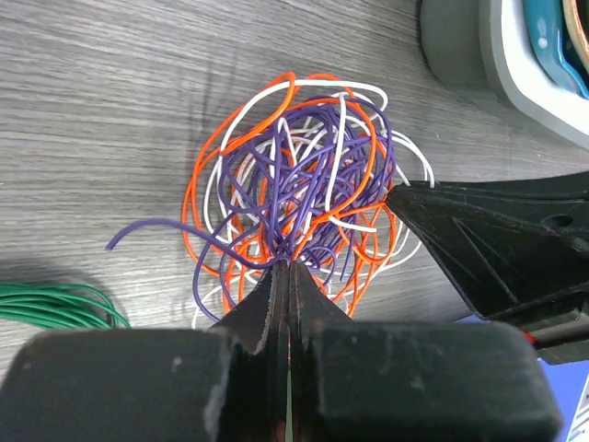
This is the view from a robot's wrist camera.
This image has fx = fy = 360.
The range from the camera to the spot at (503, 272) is 0.17 metres.
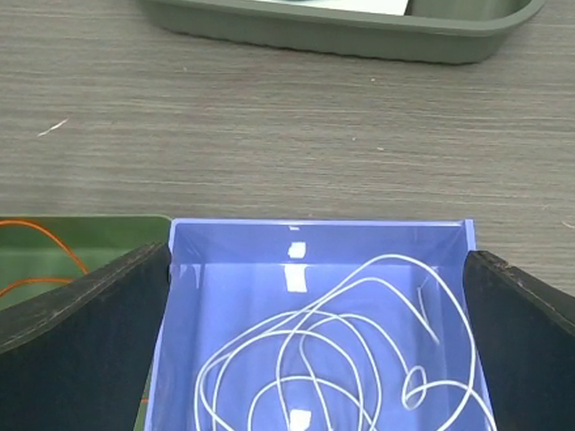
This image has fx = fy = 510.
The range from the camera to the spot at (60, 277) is 0.36 metres.
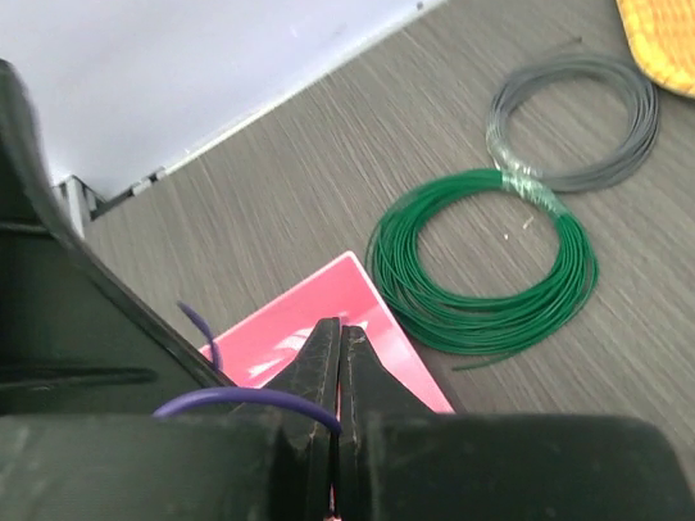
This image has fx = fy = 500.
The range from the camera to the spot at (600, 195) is 0.33 metres.
